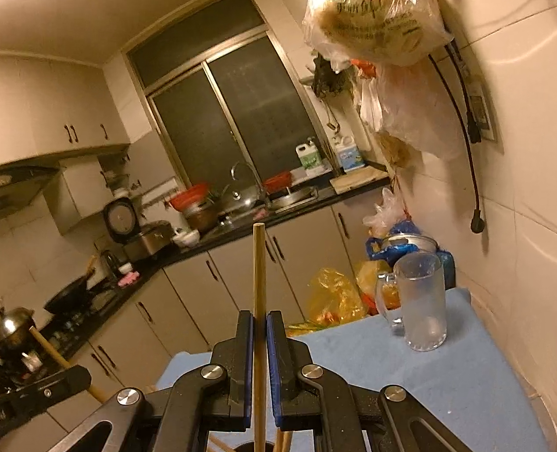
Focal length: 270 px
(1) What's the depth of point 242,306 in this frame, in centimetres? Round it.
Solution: 160 centimetres
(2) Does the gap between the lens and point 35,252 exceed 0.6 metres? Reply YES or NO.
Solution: YES
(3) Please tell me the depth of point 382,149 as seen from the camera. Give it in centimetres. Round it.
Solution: 96 centimetres
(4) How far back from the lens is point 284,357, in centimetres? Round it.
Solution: 9 centimetres
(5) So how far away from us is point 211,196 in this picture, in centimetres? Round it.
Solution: 185 centimetres
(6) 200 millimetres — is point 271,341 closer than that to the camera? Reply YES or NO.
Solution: YES
